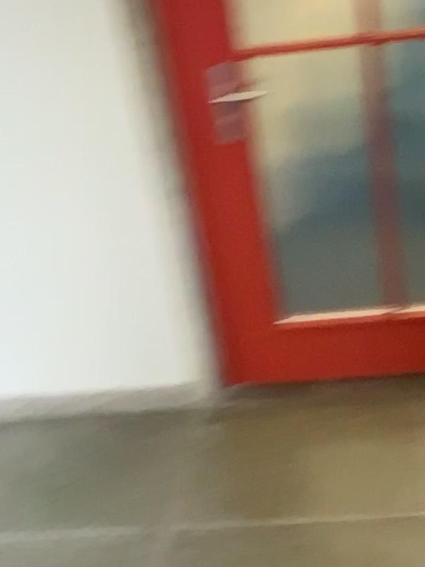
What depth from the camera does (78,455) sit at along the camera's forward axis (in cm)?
344

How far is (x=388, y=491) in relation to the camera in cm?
301

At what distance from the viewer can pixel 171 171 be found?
10.8ft

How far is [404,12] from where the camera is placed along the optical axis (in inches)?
121

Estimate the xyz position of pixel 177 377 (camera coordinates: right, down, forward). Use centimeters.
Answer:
(-12, 31, 361)

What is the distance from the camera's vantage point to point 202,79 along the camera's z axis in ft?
10.4

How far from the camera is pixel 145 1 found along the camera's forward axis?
3.07 metres

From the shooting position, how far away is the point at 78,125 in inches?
128

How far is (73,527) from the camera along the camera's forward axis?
311 centimetres

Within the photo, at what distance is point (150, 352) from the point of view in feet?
11.8
